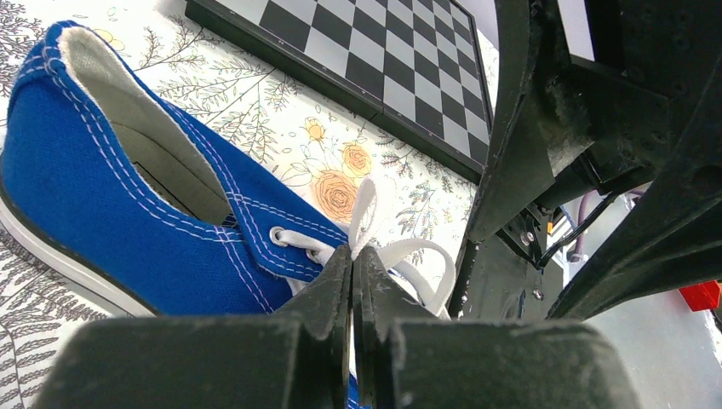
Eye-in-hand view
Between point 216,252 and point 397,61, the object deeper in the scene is point 397,61.
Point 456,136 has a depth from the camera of 35.0 cm.
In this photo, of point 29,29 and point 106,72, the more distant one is point 29,29.
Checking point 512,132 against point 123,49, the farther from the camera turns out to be point 123,49.
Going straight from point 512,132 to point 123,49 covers 21.4 cm.
